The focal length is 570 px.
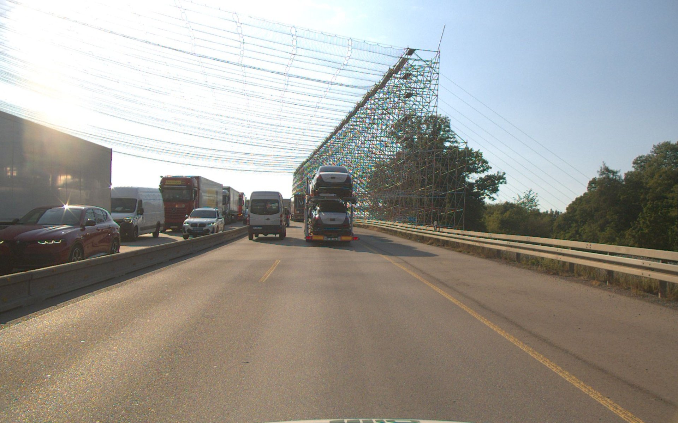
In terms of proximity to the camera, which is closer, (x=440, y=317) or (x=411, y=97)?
(x=440, y=317)

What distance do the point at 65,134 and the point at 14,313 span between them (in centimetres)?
1258

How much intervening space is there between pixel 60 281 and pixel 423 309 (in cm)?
649

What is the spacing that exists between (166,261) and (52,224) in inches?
133

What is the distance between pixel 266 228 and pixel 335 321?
23.1m

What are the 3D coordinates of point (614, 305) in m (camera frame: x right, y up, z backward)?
(4.63, -1.59, -9.78)

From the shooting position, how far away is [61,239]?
510 inches

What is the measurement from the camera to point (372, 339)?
23.0ft

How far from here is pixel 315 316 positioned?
8.41 metres

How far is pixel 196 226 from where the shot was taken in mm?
31546

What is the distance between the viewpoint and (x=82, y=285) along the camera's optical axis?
11.0m

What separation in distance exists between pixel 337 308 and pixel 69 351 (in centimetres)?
415

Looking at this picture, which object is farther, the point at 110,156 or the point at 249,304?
the point at 110,156

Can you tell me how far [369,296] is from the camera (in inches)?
417

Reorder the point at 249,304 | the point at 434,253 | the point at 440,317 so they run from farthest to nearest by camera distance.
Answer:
the point at 434,253
the point at 249,304
the point at 440,317

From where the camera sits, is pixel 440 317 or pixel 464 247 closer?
pixel 440 317

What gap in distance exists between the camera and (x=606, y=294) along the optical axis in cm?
1111

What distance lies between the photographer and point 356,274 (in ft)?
47.2

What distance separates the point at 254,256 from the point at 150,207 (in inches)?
519

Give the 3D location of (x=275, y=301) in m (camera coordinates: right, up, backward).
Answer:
(-1.17, -1.52, -9.77)

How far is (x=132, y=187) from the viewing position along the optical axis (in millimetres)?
29512

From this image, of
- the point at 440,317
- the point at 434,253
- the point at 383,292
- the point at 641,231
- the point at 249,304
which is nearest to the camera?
the point at 440,317

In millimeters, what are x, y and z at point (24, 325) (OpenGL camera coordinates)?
(-4280, -1491, -7617)
